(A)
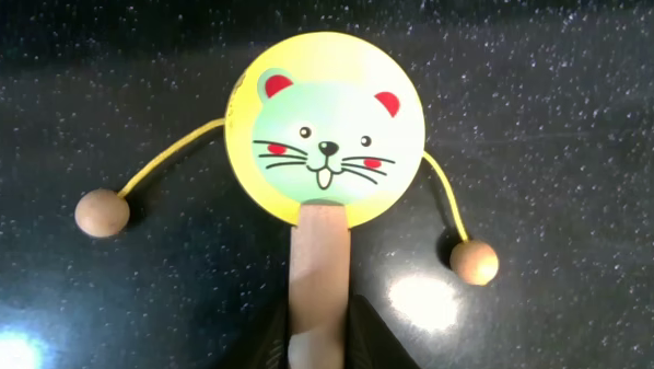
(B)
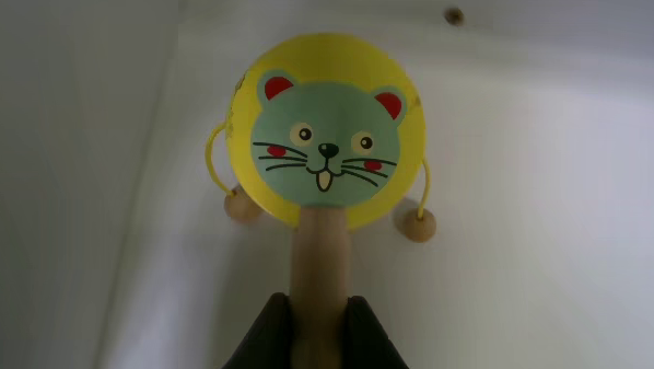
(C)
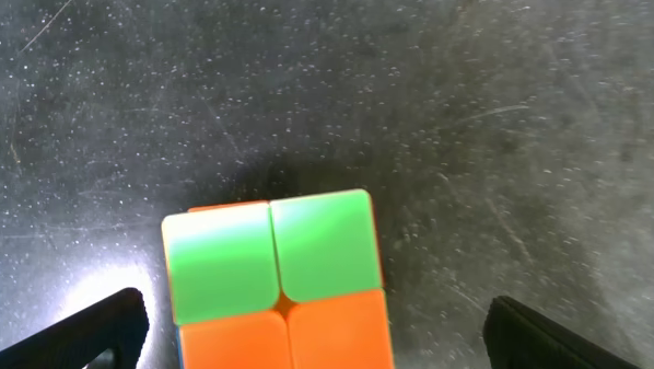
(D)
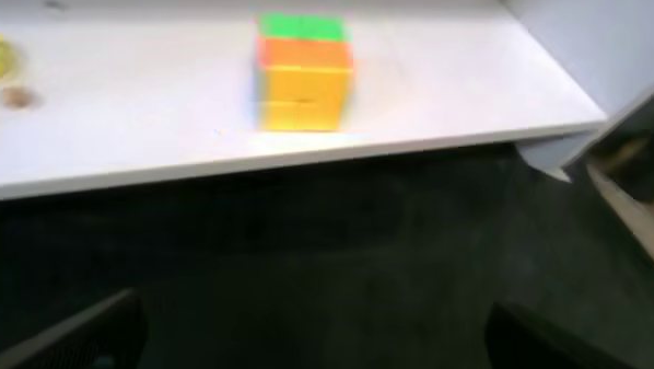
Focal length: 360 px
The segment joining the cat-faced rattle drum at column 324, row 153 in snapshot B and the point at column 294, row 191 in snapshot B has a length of 0.5 inches.
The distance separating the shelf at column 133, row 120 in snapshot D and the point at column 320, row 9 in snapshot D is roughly 7.2 inches.
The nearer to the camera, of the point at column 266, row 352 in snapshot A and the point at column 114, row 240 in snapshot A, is the point at column 266, row 352 in snapshot A.
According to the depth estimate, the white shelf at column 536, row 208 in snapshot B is 5.2 inches from the camera.
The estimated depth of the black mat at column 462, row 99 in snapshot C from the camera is 6.1 inches.
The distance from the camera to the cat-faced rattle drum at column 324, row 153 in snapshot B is 3.7 inches.
